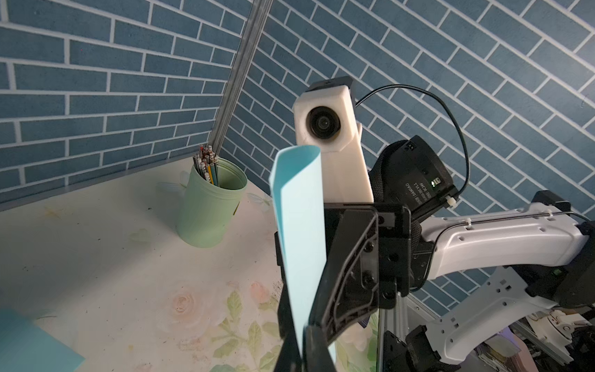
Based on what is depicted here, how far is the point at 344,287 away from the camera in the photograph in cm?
13.7

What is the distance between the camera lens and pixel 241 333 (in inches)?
16.26

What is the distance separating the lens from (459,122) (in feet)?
1.840

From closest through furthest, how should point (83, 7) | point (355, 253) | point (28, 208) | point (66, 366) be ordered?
point (355, 253) → point (66, 366) → point (83, 7) → point (28, 208)

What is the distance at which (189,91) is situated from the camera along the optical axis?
61.6 cm

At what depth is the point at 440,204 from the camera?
199mm

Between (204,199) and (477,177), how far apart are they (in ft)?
2.129

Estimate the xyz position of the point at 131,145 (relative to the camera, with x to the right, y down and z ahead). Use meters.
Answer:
(-0.384, -0.088, 0.557)

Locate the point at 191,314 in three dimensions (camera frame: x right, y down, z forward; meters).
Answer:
(-0.182, 0.209, 0.399)

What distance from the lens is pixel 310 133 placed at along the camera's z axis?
0.447 feet

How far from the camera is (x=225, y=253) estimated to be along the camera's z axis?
0.524 meters

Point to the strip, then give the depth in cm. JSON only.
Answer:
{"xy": [299, 228], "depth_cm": 7.8}

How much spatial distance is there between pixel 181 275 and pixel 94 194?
9.31 inches

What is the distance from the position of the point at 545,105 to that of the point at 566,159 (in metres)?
0.128

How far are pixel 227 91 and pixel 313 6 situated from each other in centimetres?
32.5

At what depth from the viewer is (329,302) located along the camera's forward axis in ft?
0.332

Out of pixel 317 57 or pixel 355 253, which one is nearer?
pixel 355 253

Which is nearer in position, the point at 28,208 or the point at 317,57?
the point at 28,208
